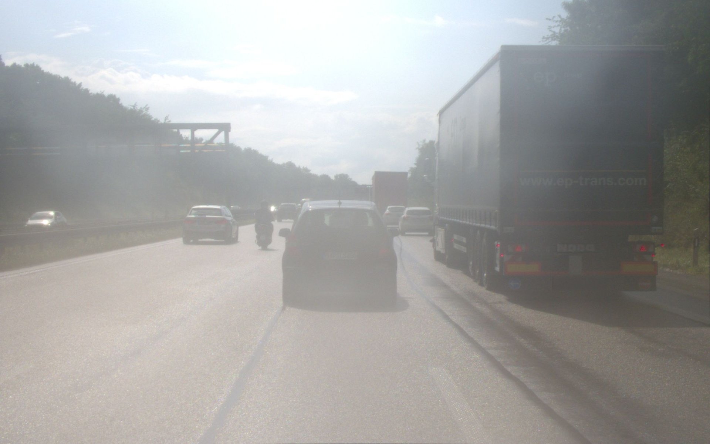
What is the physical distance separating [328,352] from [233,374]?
1.81 m

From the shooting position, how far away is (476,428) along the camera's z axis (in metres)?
8.54

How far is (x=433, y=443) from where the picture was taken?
7.95 meters

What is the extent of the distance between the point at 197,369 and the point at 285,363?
100cm

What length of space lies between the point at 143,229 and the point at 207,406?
136 ft

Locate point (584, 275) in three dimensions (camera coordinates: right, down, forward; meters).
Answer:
(3.55, 0.88, 19.42)

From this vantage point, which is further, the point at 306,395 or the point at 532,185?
the point at 532,185

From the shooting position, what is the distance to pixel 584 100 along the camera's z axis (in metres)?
19.2

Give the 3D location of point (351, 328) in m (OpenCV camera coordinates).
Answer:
(-0.02, 1.34, 15.40)

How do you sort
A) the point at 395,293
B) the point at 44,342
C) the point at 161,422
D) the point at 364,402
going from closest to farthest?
the point at 161,422, the point at 364,402, the point at 44,342, the point at 395,293

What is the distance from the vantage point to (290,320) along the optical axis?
16.3 meters

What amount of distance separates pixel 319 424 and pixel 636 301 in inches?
468

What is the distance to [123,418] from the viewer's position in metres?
8.84

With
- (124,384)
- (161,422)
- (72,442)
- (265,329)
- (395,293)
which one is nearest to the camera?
(72,442)

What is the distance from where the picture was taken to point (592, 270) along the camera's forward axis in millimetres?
19360

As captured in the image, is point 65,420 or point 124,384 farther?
point 124,384

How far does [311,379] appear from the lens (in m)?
11.0

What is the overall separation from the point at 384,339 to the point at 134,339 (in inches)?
108

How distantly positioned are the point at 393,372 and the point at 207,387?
1772mm

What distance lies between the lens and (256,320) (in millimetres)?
16052

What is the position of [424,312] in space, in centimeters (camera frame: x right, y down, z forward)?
(101, 131, 1770)

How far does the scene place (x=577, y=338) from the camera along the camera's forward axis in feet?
47.4

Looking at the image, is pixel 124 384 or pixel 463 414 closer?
pixel 463 414
